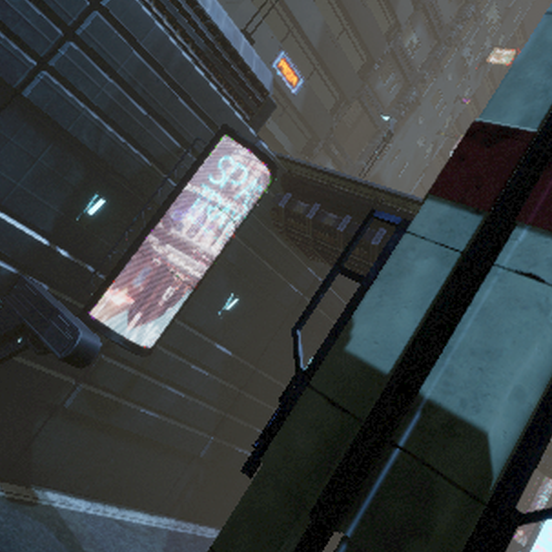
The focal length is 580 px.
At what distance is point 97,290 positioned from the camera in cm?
1605

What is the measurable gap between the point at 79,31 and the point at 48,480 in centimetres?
1235

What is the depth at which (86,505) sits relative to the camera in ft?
61.0

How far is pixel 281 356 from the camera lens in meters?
22.7

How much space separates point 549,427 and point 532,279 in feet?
4.44

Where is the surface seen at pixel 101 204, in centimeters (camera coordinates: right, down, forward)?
(-446, -190, 1569)

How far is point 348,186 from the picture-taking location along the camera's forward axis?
17625 millimetres

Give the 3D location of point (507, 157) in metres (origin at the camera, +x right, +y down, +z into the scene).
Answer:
(2.56, -1.31, 6.11)

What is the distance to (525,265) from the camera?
17.9 feet

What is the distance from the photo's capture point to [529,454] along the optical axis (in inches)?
197

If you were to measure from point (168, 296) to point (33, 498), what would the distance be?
6.43 meters

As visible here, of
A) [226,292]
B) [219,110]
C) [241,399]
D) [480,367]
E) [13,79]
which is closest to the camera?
[480,367]

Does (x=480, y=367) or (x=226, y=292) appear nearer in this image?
(x=480, y=367)

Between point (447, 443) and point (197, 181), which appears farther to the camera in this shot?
point (197, 181)

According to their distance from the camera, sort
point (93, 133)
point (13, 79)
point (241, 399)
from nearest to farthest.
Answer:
point (13, 79), point (93, 133), point (241, 399)

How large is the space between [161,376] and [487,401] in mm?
15009

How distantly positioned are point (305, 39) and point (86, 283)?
65.9ft

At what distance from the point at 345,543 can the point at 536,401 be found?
7.00 ft

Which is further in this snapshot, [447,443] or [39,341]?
[39,341]

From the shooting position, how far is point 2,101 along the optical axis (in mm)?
13516

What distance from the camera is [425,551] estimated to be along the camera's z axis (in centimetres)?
487

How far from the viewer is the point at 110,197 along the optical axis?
15952mm

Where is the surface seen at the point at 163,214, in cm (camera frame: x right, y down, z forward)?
(-301, -175, 1636)
